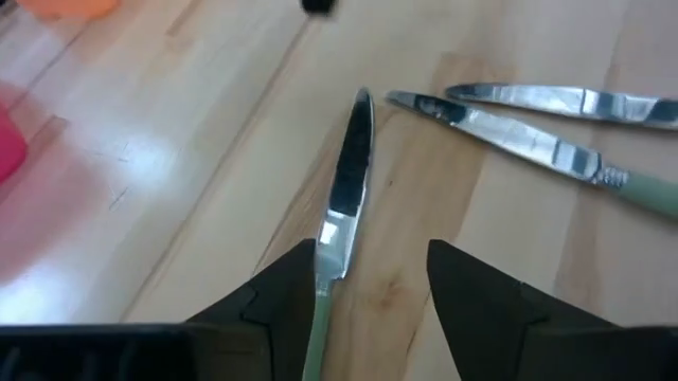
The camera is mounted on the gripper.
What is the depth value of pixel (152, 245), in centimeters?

20

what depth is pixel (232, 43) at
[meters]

0.25

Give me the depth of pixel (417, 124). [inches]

8

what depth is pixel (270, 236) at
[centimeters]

18

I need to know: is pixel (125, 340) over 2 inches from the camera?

No.

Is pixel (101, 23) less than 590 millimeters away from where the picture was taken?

Yes.

